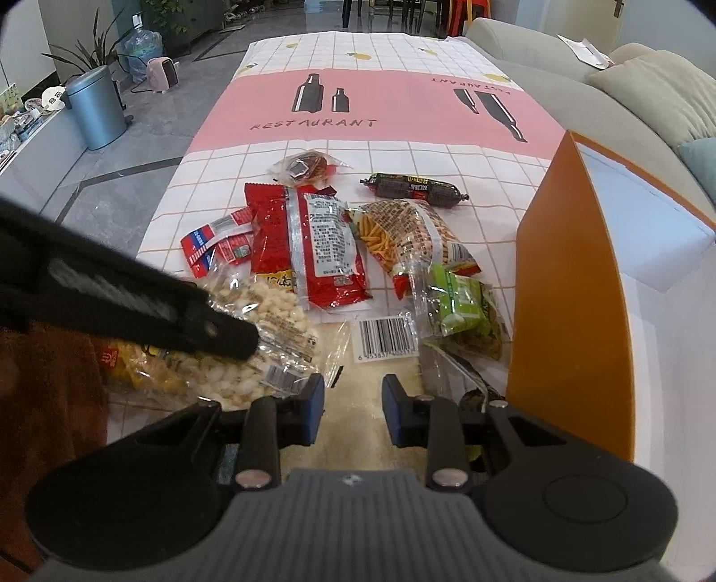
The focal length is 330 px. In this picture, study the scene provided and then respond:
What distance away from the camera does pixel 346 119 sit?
39.8cm

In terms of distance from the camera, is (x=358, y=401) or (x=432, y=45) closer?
(x=358, y=401)

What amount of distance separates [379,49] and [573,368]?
0.783 metres

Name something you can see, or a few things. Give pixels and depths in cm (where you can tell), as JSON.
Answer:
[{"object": "orange box", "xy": [577, 286], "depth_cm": 14.4}, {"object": "dark sausage", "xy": [416, 186], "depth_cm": 29.1}, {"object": "red bag", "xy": [309, 241], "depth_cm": 23.9}, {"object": "green packet", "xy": [461, 309], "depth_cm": 19.5}, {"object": "blue bin", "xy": [96, 108], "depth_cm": 101.4}, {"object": "sofa", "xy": [626, 103]}]

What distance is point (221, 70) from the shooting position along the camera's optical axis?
1623 millimetres

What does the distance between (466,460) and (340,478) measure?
0.087 feet

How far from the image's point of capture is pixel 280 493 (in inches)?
2.01

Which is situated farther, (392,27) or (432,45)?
(392,27)

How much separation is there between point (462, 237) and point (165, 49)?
9.567 ft

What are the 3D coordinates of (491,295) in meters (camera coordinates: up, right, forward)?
(0.005, 0.102, 0.236)

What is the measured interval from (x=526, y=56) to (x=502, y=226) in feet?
2.890

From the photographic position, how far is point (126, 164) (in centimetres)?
104.9

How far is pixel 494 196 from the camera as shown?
319 mm

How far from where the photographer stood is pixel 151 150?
109.7 cm

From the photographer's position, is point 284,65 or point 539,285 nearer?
point 539,285

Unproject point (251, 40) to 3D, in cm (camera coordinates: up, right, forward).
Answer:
(224.3, -88.2, 212.4)

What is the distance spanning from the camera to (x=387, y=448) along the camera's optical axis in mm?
166

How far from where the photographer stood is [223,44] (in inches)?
82.97
